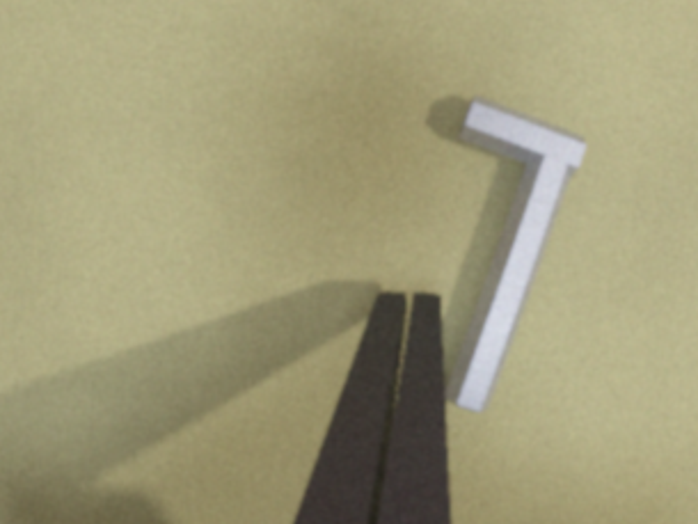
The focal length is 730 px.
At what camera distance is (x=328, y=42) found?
116mm

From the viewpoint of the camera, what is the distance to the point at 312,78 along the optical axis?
11.6 cm

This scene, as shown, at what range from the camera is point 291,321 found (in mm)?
119

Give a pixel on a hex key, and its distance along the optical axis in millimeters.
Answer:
(516, 243), 110 millimeters

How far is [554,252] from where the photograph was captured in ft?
0.383

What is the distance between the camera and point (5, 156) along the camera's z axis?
120 millimetres

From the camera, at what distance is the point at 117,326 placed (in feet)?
0.396

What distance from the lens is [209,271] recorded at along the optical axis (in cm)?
11.9
